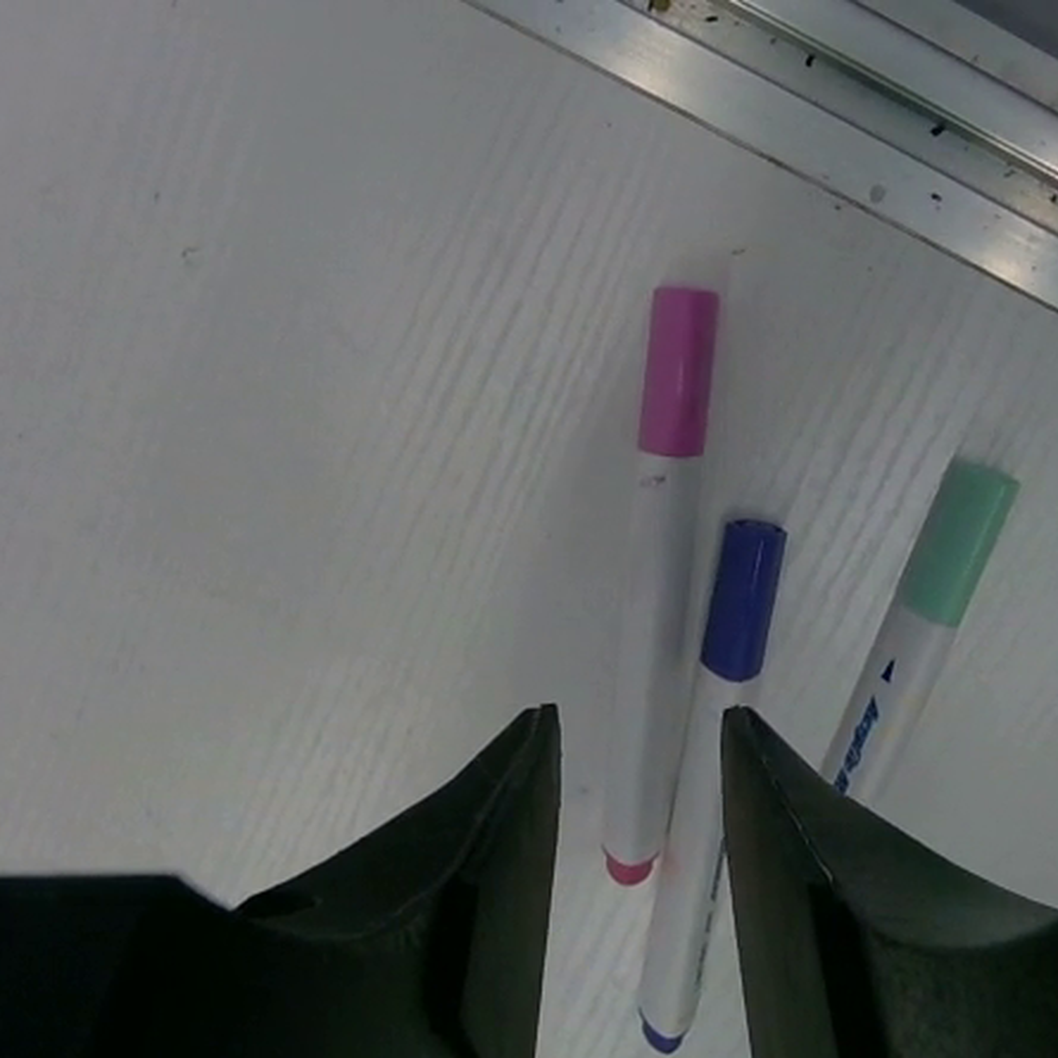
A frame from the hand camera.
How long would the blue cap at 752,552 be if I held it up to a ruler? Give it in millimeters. It comes to about 32 mm.
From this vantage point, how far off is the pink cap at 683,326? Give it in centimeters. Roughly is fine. The camera is 17 cm from the pink cap at 683,326.
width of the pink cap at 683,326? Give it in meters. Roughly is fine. Just about 0.01 m.
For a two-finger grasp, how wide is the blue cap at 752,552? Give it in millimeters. That'd be about 13 mm.
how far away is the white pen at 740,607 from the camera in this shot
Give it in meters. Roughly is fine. The white pen at 740,607 sits about 0.19 m away.
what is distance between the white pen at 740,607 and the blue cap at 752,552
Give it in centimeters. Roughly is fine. Looks like 1 cm.
